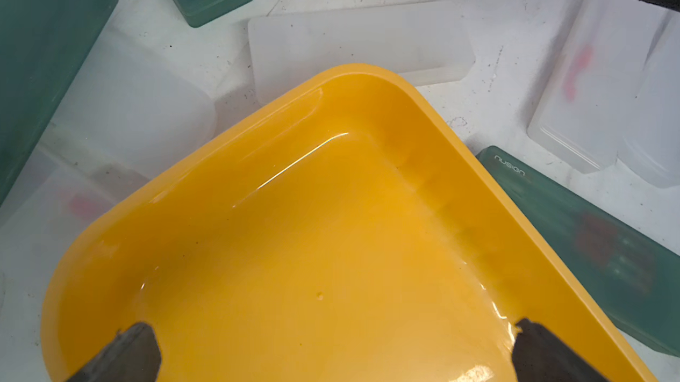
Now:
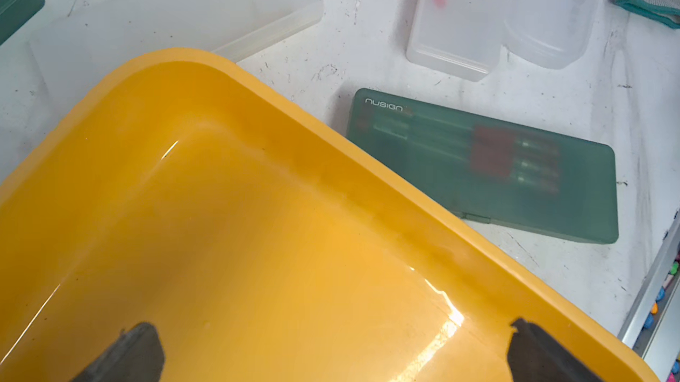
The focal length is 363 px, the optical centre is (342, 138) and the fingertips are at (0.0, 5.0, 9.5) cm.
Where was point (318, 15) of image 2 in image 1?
[461, 75]
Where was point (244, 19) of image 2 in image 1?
[409, 60]
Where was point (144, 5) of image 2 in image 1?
[336, 24]
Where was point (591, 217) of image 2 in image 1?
[676, 329]
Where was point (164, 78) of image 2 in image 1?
[353, 86]
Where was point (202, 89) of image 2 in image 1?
[373, 103]
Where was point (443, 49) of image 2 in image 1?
[565, 135]
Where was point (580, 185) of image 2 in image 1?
[670, 296]
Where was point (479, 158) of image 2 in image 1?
[582, 240]
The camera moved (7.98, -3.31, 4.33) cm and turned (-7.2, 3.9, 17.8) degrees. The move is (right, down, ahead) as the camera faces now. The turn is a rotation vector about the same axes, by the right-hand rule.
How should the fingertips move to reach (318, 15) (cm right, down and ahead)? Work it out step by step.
Match in image 1: (461, 75)
Lens distortion: small
Without the rotation = (461, 75) rotated by (7.2, -3.9, -17.8) degrees = (406, -2)
Shift in x = 406 − 318 = 88 px
Pixels from centre = 406 − 342 = 64 px
Depth = (focal length × move right − pixels from centre × move ahead) / shift = (363 × 7.98 − 64 × 4.33) / 88 = (2896.74 − 277.12) / 88 = 2619.62 / 88 = 29.8 cm
Right of the camera ≈ -2.0 cm
Down from the camera ≈ -9.5 cm
From the fingertips = (right, down, depth) − fingertips = (-2.0, -9.5, 29.8) − (0.0, 5.0, 9.5) = (-2.0, -14.5, 20.3) cm
If I closed now, would that point be between the fingertips? no
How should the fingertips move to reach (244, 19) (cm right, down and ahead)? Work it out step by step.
Match in image 1: (409, 60)
Lens distortion: small
Without the rotation = (409, 60) rotated by (7.2, -3.9, -17.8) degrees = (351, -1)
Shift in x = 351 − 244 = 107 px
Pixels from centre = 351 − 342 = 9 px
Depth = (focal length × move right − pixels from centre × move ahead) / shift = (363 × 7.98 − 9 × 4.33) / 107 = (2896.74 − 38.97) / 107 = 2857.77 / 107 = 26.7 cm
Right of the camera ≈ -7.3 cm
Down from the camera ≈ -8.2 cm
From the fingertips = (right, down, depth) − fingertips = (-7.3, -8.2, 26.7) − (0.0, 5.0, 9.5) = (-7.3, -13.2, 17.2) cm
If I closed now, would that point be between the fingertips? no
